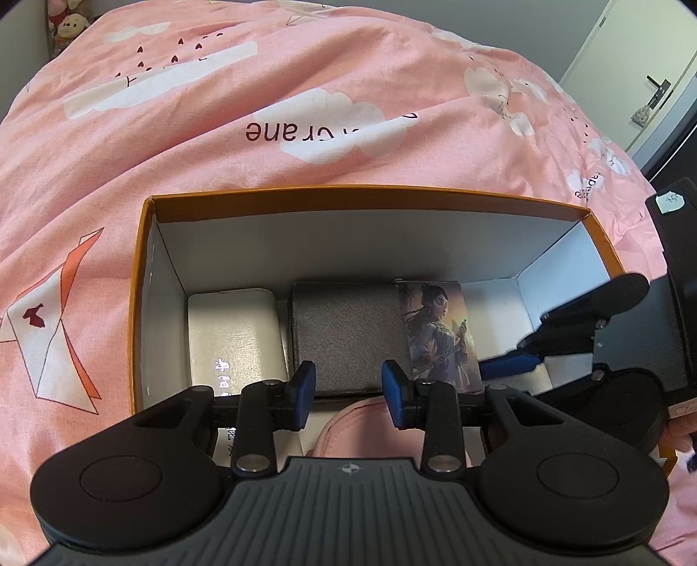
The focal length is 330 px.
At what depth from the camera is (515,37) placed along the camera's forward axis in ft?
4.552

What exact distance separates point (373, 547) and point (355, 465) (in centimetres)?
2.1

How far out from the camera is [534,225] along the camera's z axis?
0.202 m

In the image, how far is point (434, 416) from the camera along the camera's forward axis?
3.25 inches

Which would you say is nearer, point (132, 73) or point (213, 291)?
point (213, 291)

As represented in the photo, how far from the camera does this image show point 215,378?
0.162 m

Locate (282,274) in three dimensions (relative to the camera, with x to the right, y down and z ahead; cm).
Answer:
(-3.9, -1.0, 18.9)

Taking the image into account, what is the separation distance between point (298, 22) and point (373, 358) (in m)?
0.484

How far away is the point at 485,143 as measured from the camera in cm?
31.6

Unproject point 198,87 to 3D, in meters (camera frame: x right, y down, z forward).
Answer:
(-0.130, -0.176, 0.218)

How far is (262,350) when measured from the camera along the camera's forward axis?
7.06 inches

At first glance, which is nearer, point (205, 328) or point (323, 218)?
point (323, 218)

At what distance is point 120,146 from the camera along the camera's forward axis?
18.6 centimetres

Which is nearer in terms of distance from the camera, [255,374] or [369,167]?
[255,374]

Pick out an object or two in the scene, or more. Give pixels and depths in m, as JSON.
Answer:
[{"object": "orange box", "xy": [357, 194], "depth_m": 0.141}, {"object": "pink bedspread", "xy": [218, 144], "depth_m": 0.229}, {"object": "picture card box", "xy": [440, 331], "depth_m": 0.220}]

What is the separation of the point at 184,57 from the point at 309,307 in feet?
1.250

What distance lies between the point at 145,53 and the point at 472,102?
0.485 metres

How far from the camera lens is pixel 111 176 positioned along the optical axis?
18.6cm
